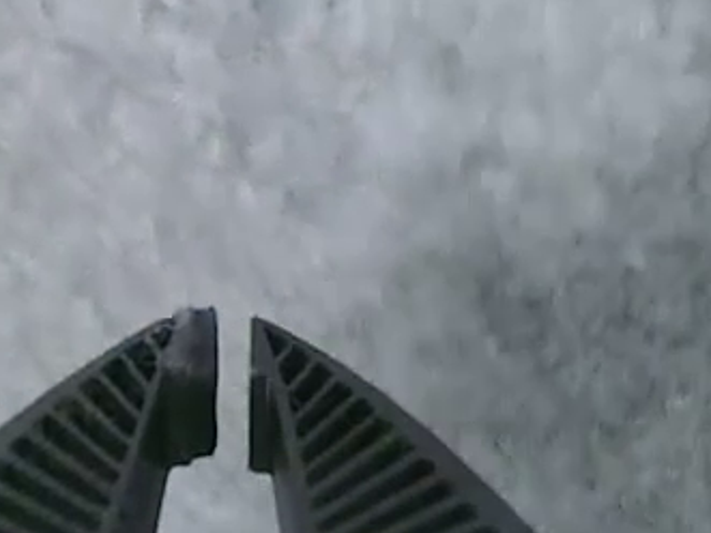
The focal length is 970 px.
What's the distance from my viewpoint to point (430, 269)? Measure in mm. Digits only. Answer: 206
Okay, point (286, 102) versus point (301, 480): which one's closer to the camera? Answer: point (301, 480)
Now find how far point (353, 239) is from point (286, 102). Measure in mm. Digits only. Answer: 37
